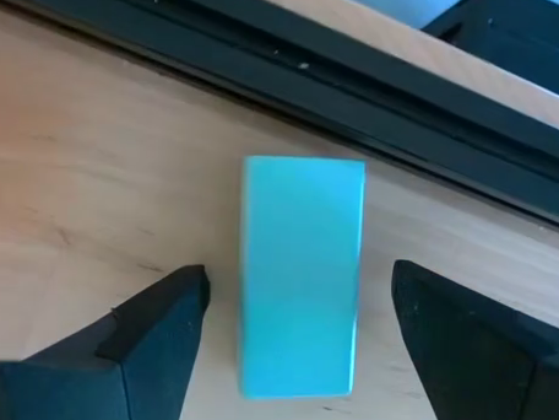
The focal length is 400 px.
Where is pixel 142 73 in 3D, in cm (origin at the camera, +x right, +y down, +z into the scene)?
(-3.7, -3.7, 10.5)

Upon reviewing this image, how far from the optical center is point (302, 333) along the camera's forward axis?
104mm

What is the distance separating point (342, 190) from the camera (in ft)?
0.338

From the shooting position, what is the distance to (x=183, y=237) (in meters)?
0.110

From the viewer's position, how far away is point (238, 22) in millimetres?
94

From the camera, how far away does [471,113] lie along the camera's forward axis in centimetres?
10.6

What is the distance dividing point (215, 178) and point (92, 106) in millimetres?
38

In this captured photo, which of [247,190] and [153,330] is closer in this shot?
[153,330]

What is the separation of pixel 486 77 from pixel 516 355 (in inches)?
3.24

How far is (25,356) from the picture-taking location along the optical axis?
0.105 meters

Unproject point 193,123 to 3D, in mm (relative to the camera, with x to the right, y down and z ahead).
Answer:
(-24, -24, 109)

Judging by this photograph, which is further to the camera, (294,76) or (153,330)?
(294,76)

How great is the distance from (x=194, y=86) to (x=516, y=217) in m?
0.107

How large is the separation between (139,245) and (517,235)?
117 millimetres

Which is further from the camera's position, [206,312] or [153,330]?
[206,312]

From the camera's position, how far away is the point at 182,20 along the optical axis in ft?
0.305

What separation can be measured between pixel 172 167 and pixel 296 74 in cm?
4.1

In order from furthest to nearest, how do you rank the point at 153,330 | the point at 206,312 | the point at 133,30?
the point at 206,312 → the point at 133,30 → the point at 153,330

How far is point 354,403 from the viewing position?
4.87 inches

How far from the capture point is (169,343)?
76 millimetres

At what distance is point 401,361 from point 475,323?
0.061 m

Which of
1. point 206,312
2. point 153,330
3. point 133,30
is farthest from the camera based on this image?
point 206,312

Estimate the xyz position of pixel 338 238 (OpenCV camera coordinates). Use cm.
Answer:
(1.5, 0.7, 10.4)
